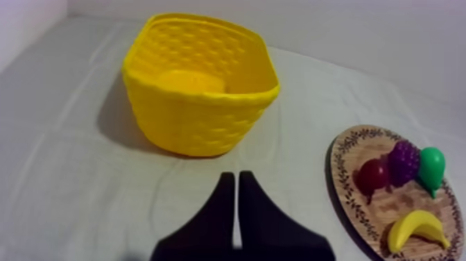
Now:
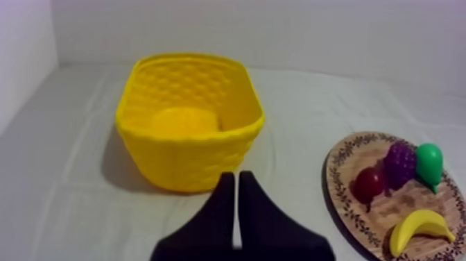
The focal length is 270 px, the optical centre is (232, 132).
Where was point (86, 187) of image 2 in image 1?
[79, 138]
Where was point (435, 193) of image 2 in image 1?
[433, 198]
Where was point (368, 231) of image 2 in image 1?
[367, 223]
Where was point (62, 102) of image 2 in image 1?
[65, 52]
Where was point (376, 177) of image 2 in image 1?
[381, 169]
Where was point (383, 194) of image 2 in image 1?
[384, 188]
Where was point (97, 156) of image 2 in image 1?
[95, 108]
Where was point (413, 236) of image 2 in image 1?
[411, 236]
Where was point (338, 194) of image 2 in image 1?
[340, 180]
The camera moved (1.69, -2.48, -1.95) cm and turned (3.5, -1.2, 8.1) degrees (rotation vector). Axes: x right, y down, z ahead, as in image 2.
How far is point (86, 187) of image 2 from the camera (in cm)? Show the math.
Match in image 1: (79, 138)
Lens distortion: too large to triangulate
Estimated depth: about 35.8 cm
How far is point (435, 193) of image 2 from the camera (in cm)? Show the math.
Match in image 1: (433, 198)
Lens distortion: too large to triangulate
Estimated depth: about 40.8 cm
